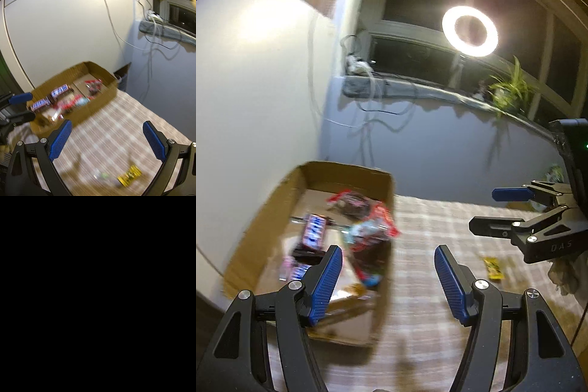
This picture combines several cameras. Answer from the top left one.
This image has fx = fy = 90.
### Which of the surface at (114,69) or the checked cloth at (113,128) is the shorter distance from the camera? Reply in plain English.
Weighing the surface at (114,69) against the checked cloth at (113,128) for camera distance, the nearer is the checked cloth at (113,128).

### Tell me which of the surface at (117,167) and the surface at (64,156) is more distant from the lens. Reply in plain English.
Of the surface at (117,167) and the surface at (64,156), the more remote from the camera is the surface at (64,156).

### Of the surface at (100,37) and the surface at (127,136), is the latter farther from the camera? True or false?
false

### Depth reading at the surface at (60,117)? (in centimeters) No need to be exact. Reply in plain English.
The estimated depth of the surface at (60,117) from the camera is 22 centimeters.

